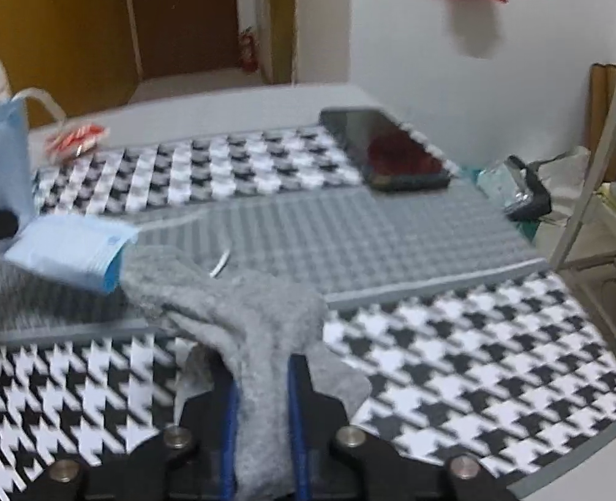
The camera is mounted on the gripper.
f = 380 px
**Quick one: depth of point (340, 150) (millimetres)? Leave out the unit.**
352

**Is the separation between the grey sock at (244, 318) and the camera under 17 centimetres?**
yes

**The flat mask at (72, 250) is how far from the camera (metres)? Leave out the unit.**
0.169

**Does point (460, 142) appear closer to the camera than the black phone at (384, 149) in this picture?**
no

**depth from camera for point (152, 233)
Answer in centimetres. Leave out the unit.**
24.4

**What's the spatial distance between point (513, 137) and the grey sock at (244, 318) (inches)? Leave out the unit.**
72.3

